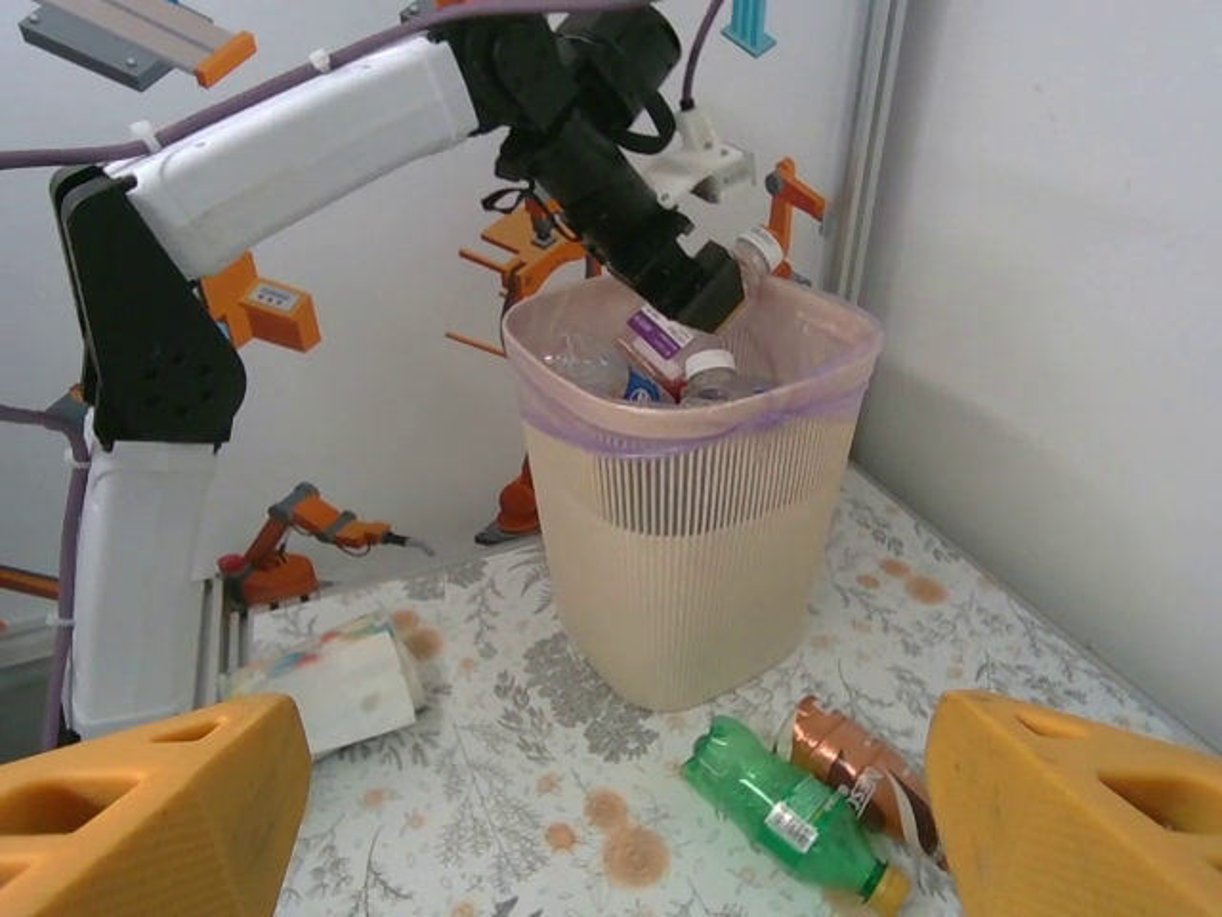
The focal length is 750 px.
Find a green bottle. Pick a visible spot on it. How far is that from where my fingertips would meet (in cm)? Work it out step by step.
Where the fingertips would meet: at (617, 731), depth ~ 9.4 cm
Green bottle: at (791, 816), depth ~ 49.1 cm
Ahead = object depth - fingertip depth = 49.1 - 9.4 = 39.7 cm
Right of the fingertips ~ 11.7 cm
Down from the fingertips ~ 20.2 cm
Distance = sqrt(ahead**2 + right**2 + down**2) = sqrt(39.7**2 + 11.7**2 + 20.2**2) = 46.1 cm
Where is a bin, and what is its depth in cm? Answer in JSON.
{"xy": [684, 516], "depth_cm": 51.2}
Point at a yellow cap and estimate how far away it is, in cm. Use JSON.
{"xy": [898, 879], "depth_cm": 47.8}
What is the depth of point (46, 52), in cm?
53.7
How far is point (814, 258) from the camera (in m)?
0.88
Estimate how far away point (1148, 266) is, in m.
0.61
